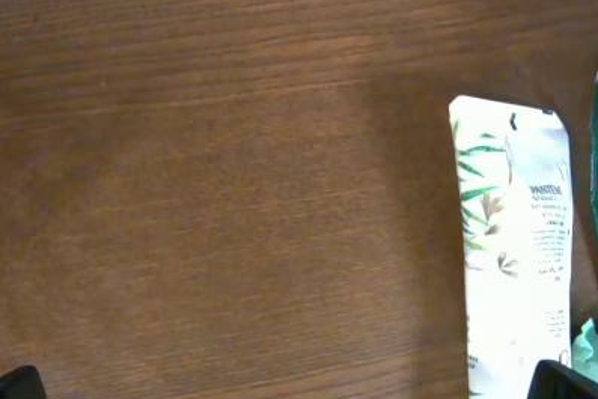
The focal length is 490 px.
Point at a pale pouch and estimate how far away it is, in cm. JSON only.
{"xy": [508, 136], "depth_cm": 20.3}
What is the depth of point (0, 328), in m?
0.238
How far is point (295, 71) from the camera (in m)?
0.241
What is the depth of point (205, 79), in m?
0.242
